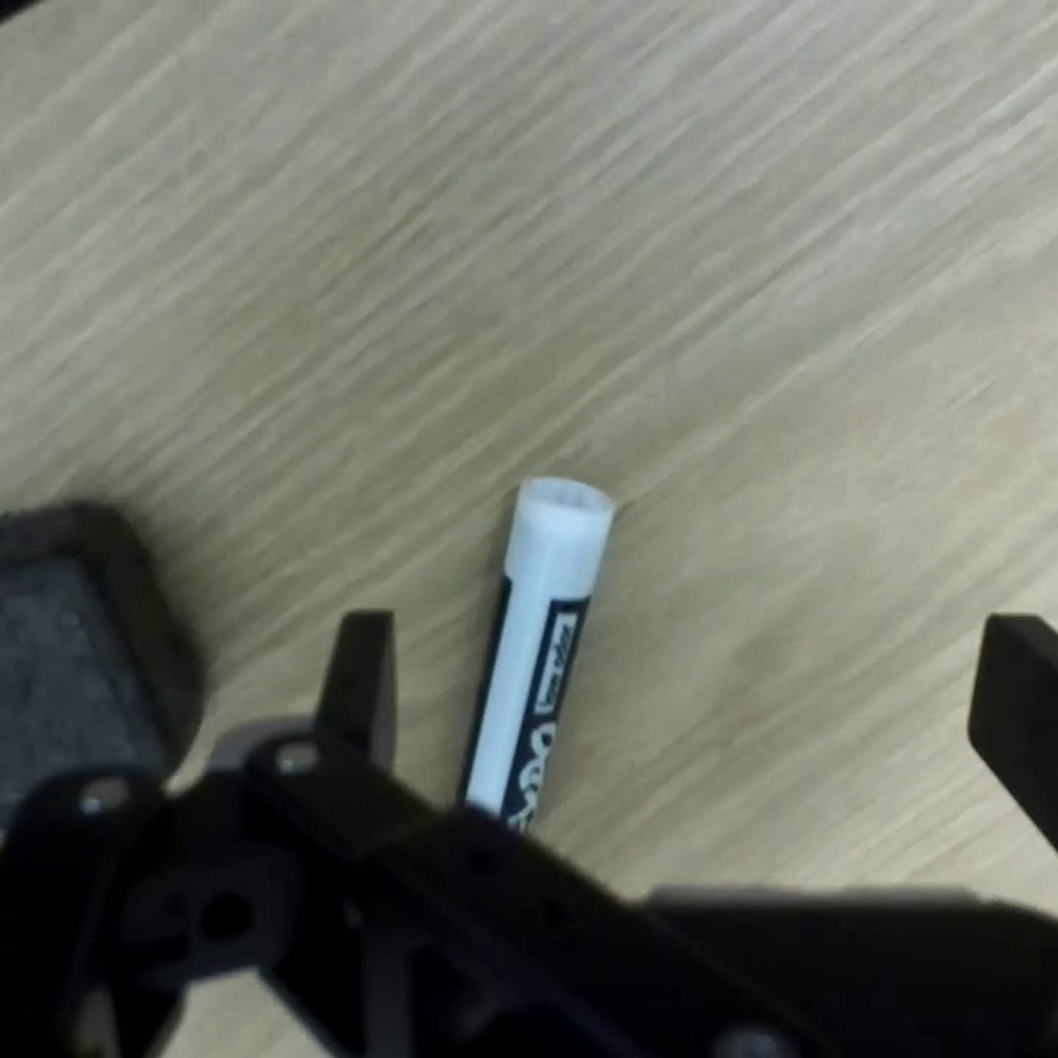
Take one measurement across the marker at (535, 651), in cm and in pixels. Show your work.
Physical size ≈ 1.5 cm
Edges: (492, 640), (570, 661)
Size in the image = √((570 − 492)² + (661 − 640)²) = 81 px
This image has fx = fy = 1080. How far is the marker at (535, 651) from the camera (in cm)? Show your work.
Depth = focal length × physical size ÷ size in the image = 1080 × 1.5 ÷ 81 = 20.0 cm
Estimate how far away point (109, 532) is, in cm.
18.9
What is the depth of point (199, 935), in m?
0.11
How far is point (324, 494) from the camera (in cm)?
20.7
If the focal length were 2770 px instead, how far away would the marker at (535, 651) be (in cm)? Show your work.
Depth = focal length × physical size ÷ size in the image = 2770 × 1.5 ÷ 81 = 51.3 cm
